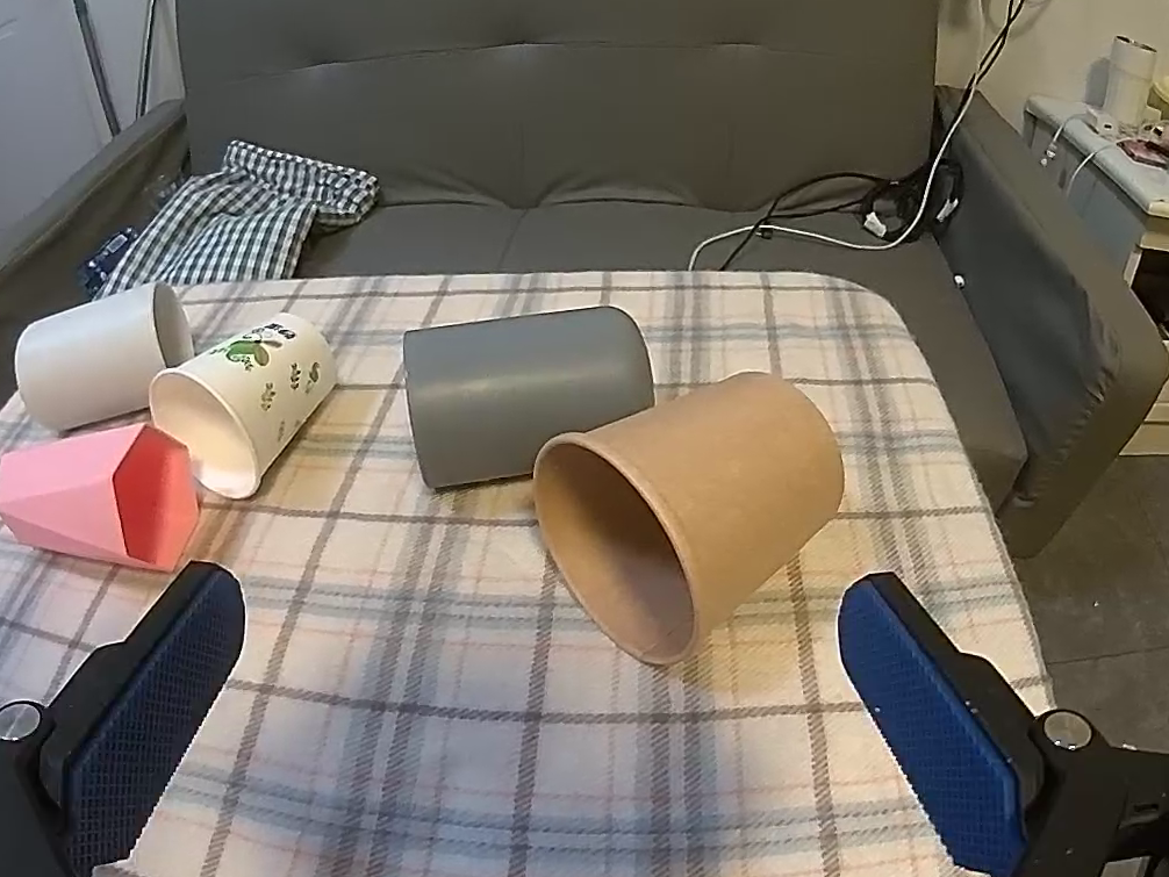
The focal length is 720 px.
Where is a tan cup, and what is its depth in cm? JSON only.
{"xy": [671, 509], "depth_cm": 20.2}
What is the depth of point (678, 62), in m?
0.868
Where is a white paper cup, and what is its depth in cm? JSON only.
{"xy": [231, 404], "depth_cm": 28.7}
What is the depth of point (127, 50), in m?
1.079
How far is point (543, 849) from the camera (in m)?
0.189
